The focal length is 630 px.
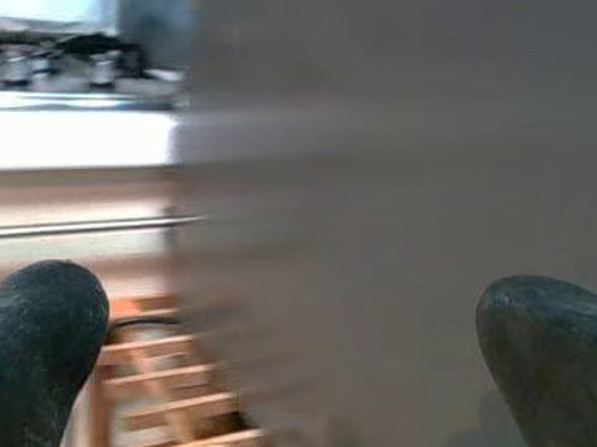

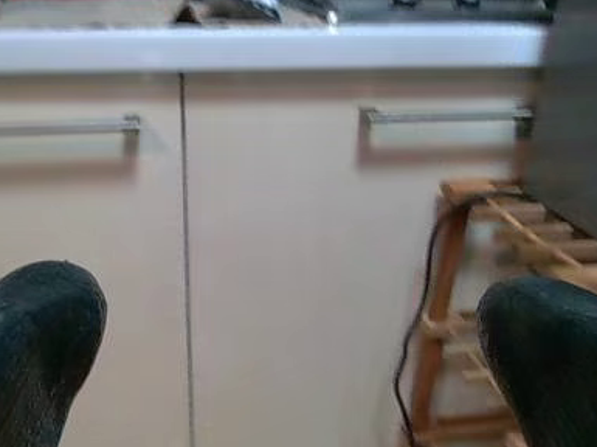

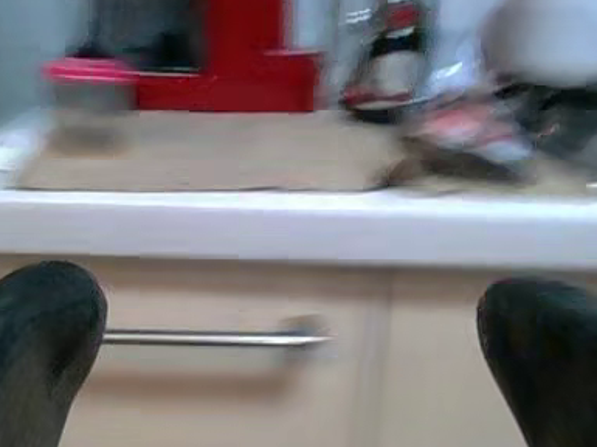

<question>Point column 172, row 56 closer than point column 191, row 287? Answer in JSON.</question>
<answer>{"result": false}</answer>
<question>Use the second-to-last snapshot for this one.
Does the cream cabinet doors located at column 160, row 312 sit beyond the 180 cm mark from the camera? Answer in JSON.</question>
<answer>{"result": false}</answer>
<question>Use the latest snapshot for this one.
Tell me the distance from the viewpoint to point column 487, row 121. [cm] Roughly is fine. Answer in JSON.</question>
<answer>{"result_cm": 50}</answer>
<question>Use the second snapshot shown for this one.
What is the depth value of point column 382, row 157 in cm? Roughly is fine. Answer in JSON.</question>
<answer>{"result_cm": 71}</answer>
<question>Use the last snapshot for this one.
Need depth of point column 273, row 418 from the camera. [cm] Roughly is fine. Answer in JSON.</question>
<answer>{"result_cm": 46}</answer>
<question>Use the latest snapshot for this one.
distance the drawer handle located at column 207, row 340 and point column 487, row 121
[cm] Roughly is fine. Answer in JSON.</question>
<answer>{"result_cm": 27}</answer>
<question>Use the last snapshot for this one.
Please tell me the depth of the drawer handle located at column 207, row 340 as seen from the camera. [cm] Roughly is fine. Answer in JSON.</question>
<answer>{"result_cm": 42}</answer>
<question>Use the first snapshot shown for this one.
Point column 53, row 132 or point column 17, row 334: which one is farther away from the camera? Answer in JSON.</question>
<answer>{"result": "point column 53, row 132"}</answer>
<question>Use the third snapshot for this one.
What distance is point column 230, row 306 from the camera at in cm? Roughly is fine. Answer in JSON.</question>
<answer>{"result_cm": 43}</answer>
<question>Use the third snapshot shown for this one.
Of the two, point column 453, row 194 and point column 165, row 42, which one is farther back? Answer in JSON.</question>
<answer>{"result": "point column 165, row 42"}</answer>
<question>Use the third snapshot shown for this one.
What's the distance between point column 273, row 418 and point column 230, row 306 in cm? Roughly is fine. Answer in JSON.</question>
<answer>{"result_cm": 10}</answer>
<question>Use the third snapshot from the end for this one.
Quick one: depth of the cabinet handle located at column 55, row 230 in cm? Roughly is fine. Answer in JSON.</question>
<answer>{"result_cm": 52}</answer>
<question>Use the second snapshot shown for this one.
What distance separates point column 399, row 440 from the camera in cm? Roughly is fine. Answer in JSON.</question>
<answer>{"result_cm": 91}</answer>
